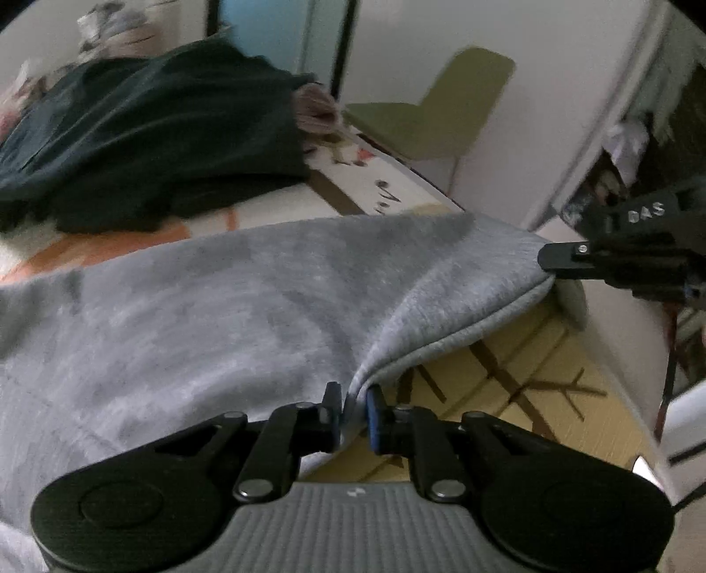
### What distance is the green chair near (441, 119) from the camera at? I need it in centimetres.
97.2

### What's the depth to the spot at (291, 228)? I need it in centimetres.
25.1

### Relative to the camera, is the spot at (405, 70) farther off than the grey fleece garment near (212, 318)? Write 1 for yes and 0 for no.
1

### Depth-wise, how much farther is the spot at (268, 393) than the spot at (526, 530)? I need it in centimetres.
13.6

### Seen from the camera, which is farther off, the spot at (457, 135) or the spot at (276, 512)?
spot at (457, 135)

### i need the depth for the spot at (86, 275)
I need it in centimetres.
19.4

